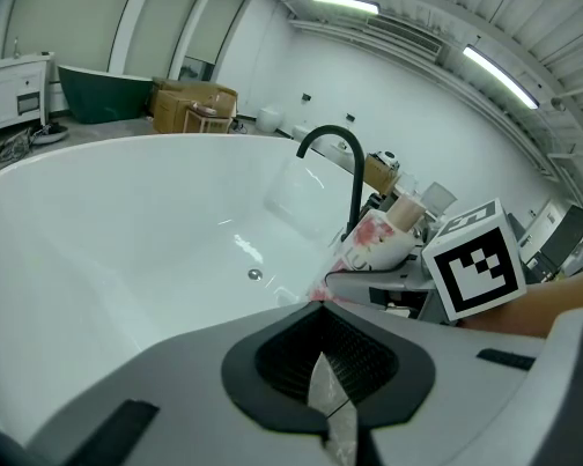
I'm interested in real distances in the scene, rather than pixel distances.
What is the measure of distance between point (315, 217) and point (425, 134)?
10.234 ft

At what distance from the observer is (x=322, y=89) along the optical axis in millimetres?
2996

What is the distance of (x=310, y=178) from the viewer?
116.0cm

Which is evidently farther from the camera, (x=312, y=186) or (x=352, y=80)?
(x=352, y=80)

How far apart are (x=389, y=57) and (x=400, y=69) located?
334mm

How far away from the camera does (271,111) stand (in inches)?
129.45

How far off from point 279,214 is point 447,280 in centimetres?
115.6

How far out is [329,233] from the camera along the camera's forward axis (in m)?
1.13

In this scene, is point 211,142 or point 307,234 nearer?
point 211,142

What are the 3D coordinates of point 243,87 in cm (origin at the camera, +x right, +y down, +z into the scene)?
(-116.6, -312.3, 307.2)

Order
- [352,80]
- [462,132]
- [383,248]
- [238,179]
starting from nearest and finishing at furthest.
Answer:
[383,248] → [238,179] → [462,132] → [352,80]

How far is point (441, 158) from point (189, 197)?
385.9 centimetres

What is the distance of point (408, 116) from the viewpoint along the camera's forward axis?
2.38 metres

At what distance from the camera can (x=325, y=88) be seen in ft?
9.67

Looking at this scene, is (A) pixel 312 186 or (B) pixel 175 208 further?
(A) pixel 312 186

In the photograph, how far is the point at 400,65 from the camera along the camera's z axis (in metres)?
1.96

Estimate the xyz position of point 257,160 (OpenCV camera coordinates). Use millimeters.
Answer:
(-209, -423, 976)

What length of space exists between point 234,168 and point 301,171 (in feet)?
1.62

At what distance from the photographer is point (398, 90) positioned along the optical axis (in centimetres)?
225.8

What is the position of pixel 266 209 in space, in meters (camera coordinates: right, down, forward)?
(-0.176, -0.161, 1.228)

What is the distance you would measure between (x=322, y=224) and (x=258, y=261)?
0.49 metres

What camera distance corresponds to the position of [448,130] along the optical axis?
2.09 meters

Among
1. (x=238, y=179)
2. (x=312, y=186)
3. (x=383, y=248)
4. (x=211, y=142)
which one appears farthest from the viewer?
(x=312, y=186)
